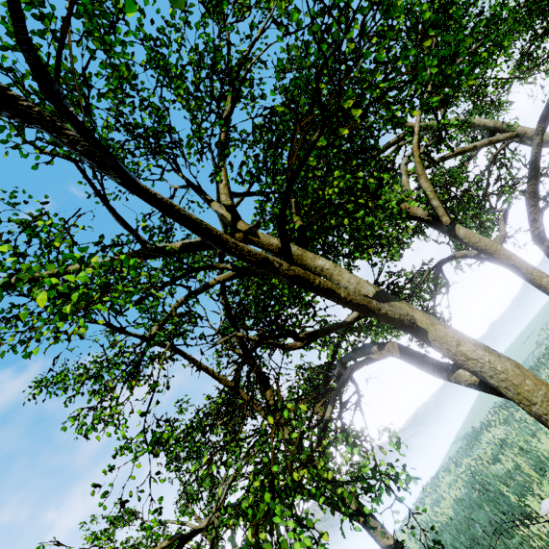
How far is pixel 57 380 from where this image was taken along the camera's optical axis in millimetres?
10815

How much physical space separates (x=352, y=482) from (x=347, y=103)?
328 inches

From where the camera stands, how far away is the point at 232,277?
8.57 meters

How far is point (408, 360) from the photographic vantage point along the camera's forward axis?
5965 millimetres

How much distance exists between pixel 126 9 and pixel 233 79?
8.03 meters

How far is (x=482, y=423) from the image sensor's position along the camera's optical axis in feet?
128

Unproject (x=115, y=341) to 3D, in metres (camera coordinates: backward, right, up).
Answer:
(-12.19, -6.33, -2.67)

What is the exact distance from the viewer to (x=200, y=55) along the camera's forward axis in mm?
7506

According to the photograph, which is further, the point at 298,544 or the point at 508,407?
the point at 508,407

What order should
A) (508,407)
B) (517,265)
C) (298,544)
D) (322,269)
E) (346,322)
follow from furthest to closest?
(508,407)
(517,265)
(322,269)
(346,322)
(298,544)

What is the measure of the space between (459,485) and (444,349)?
30570mm

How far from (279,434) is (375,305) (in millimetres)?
3432

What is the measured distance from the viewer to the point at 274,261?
4931 millimetres

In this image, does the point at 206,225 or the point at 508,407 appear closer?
the point at 206,225

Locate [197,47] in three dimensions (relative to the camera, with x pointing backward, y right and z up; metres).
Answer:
(-7.39, -1.89, 5.55)

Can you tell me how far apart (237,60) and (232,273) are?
22.0ft

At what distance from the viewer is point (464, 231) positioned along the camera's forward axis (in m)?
8.75

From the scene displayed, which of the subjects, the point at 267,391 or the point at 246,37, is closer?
the point at 246,37

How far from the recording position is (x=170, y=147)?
8.25 metres

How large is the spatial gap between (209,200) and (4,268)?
5.52 m

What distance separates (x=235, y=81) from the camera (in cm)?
869

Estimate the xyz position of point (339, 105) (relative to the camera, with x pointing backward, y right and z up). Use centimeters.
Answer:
(-480, 102, 266)

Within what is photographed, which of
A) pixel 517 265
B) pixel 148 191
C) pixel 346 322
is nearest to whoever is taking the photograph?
pixel 148 191
